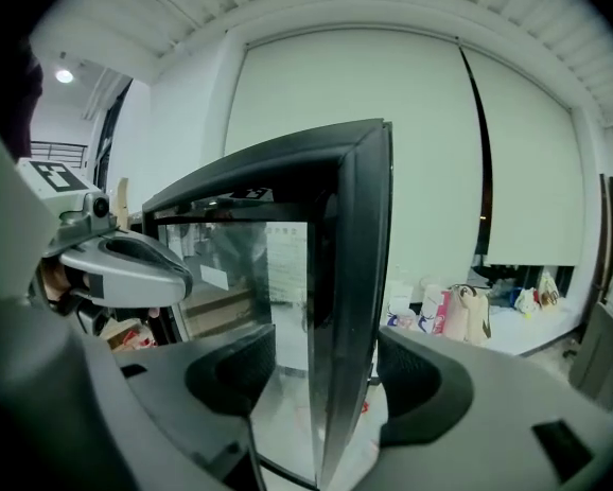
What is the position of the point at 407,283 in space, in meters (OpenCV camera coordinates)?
(0.617, 0.237, 0.855)

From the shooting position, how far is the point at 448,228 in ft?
2.575

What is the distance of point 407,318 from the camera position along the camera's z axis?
725 mm

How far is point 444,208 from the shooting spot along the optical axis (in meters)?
0.765

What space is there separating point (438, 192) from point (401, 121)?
49.3cm

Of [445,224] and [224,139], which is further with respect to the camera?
[224,139]

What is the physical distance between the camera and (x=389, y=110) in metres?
0.724

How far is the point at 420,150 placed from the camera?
0.731 meters

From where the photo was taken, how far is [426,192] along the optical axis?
0.774m

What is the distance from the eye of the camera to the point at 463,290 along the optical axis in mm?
706

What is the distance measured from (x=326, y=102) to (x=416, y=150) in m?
0.631

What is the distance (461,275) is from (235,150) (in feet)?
5.887

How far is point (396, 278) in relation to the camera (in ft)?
2.874

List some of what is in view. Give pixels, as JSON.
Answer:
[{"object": "fridge door", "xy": [351, 292]}]

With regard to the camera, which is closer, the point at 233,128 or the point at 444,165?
the point at 444,165

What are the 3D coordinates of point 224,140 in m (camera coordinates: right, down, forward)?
(-0.601, -0.745, 0.972)

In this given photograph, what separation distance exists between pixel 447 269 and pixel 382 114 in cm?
108.6
